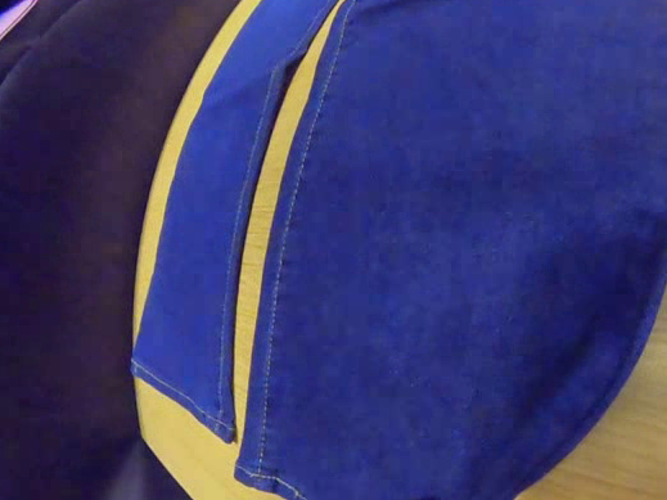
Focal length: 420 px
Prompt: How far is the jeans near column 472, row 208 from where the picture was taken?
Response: 13.3 cm

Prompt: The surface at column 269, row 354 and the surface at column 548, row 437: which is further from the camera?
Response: the surface at column 269, row 354

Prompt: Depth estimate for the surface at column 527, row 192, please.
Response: 11.8 cm

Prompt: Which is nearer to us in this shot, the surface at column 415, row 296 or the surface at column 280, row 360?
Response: the surface at column 415, row 296

